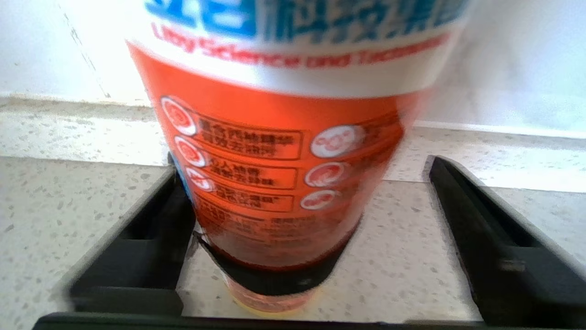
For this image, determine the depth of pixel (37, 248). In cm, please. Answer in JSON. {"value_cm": 16.5}
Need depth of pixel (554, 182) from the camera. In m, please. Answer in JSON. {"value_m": 0.206}
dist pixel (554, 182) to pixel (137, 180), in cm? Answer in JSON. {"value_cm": 28.7}
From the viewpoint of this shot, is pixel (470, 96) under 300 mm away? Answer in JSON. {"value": true}
